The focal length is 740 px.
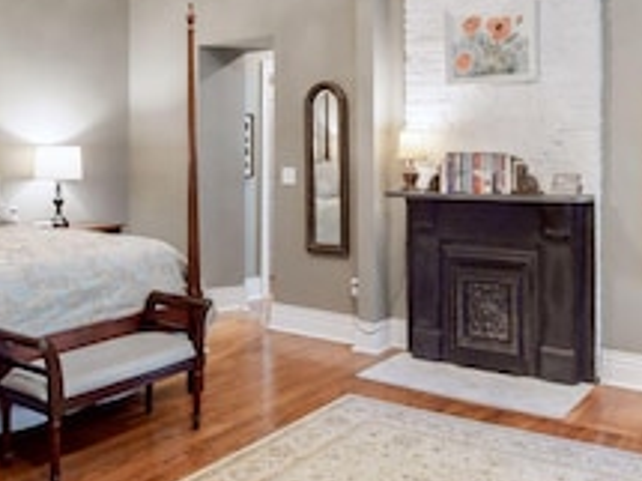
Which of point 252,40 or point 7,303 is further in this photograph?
point 252,40

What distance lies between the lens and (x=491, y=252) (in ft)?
14.7

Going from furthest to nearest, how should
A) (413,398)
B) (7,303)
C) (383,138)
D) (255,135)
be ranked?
(255,135), (383,138), (413,398), (7,303)

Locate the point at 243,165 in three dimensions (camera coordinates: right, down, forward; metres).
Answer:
(-0.68, -0.70, 6.54)

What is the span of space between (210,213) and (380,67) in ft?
6.99

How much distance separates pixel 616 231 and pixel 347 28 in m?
2.29

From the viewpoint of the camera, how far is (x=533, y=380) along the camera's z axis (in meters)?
4.36

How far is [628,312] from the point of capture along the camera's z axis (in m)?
4.22

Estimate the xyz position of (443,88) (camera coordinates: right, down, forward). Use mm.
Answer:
(814, -1026, 4764)

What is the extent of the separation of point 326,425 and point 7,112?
3650mm

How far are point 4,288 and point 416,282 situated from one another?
248 cm

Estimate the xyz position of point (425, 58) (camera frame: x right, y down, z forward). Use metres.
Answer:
(0.71, -1.24, 4.82)

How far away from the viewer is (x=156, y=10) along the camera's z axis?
6224mm

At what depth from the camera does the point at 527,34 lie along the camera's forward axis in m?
4.34

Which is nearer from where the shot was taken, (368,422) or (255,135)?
(368,422)

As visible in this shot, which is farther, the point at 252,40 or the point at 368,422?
the point at 252,40

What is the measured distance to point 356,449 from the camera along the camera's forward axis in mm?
3400

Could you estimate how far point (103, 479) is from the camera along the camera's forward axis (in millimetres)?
3142

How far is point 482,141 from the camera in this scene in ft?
15.2

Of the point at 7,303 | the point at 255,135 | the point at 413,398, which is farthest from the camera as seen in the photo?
the point at 255,135

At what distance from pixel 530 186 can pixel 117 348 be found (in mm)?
2527

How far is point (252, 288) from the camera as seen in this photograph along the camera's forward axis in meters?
6.98

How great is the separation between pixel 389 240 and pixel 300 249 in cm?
77
